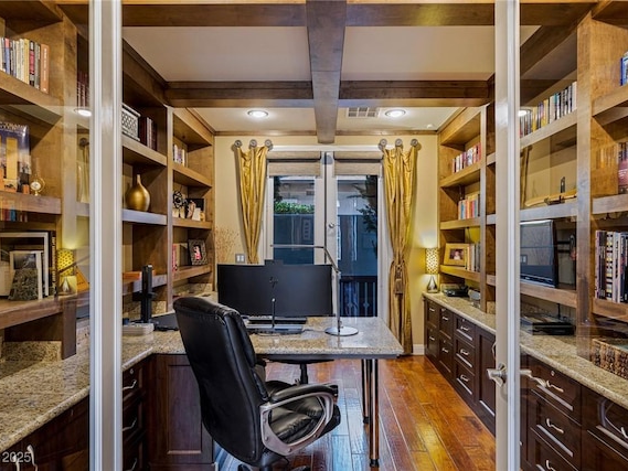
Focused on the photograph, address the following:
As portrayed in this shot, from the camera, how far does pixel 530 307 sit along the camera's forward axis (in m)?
1.45

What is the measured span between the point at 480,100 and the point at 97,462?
3526mm

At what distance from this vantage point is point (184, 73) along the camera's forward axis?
10.4ft

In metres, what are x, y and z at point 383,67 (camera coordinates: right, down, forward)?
(0.54, -1.30, 3.04)

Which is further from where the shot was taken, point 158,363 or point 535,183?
point 158,363

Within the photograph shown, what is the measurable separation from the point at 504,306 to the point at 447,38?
6.48ft

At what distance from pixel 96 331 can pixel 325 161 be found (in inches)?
156

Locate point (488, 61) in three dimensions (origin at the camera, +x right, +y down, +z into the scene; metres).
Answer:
(1.29, -1.29, 2.89)

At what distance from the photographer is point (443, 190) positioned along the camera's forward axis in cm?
483

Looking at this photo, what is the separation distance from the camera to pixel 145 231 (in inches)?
136

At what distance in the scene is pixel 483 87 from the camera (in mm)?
3308

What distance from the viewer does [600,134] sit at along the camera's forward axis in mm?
1683

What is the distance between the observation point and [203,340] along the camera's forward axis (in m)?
1.85

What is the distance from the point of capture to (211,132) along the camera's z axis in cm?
486

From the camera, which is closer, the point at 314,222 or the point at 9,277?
the point at 9,277

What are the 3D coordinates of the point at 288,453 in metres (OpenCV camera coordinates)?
(-0.12, 1.05, 1.89)

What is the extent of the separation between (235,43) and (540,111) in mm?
1912

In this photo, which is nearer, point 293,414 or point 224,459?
point 293,414

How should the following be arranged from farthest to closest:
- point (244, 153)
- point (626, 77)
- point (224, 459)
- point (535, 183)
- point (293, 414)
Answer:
point (244, 153) > point (224, 459) > point (293, 414) > point (535, 183) > point (626, 77)

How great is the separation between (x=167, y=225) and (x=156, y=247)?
211mm

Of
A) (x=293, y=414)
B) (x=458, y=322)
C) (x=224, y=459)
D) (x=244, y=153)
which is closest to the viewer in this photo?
(x=293, y=414)

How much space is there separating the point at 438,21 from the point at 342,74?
117cm

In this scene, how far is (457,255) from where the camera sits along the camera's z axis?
4.51 m
